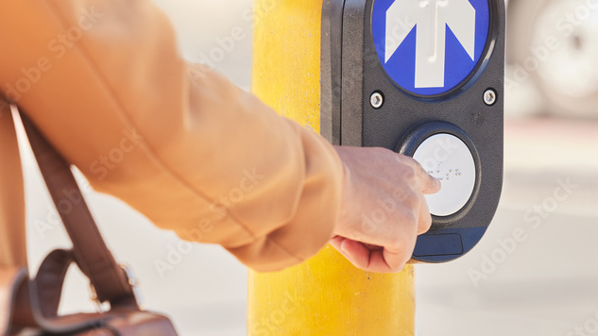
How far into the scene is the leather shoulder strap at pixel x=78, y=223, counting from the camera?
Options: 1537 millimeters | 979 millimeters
979 millimeters
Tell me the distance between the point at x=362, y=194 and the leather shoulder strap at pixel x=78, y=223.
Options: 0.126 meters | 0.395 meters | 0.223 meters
0.223 meters
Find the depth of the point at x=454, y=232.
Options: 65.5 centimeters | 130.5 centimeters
130.5 centimeters
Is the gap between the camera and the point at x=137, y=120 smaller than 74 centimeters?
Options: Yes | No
No
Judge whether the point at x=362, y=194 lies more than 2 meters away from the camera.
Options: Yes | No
No
